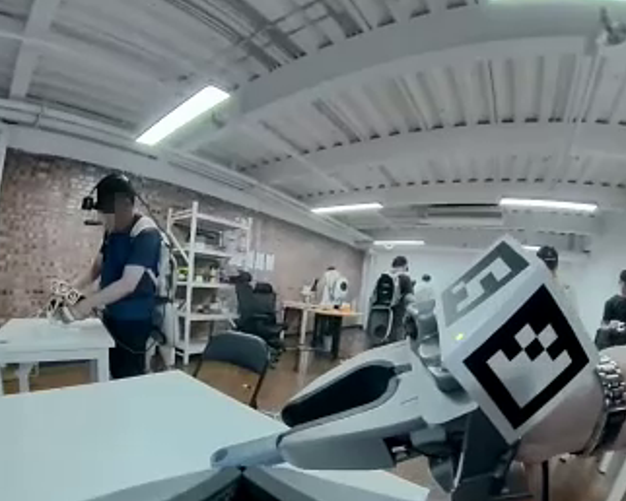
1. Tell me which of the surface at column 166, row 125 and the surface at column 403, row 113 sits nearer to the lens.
the surface at column 166, row 125
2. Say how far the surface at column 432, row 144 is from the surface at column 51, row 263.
4.28 m
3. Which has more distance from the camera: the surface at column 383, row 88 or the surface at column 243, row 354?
the surface at column 383, row 88
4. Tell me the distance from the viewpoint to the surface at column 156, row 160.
3.44 m
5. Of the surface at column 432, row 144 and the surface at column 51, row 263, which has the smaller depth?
the surface at column 51, row 263
